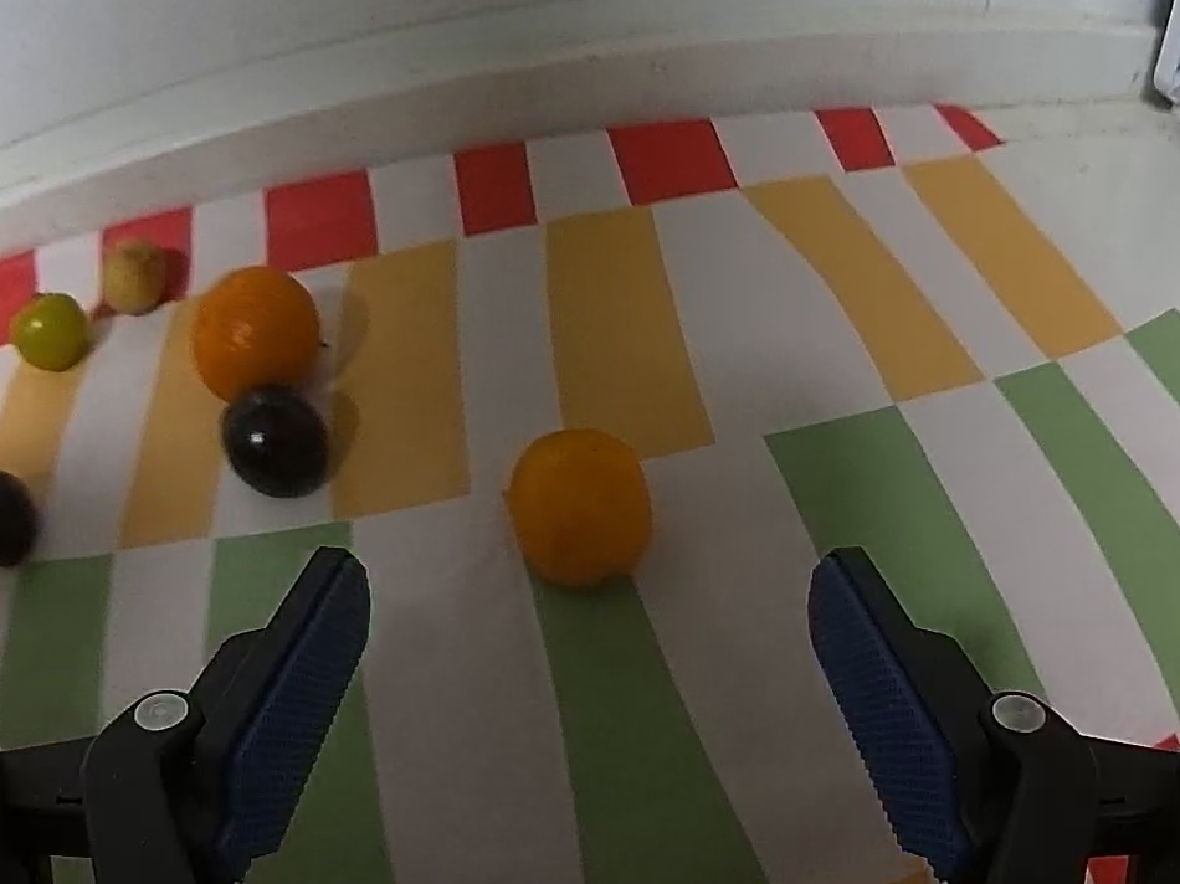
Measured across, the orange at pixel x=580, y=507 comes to 30 millimeters.
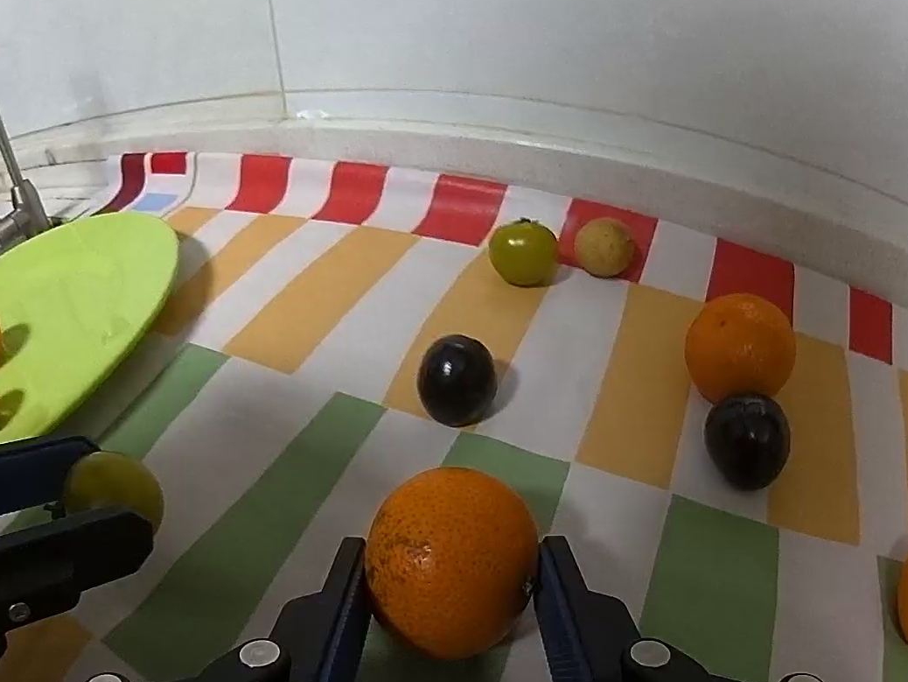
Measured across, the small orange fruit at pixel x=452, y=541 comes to 35 millimeters.
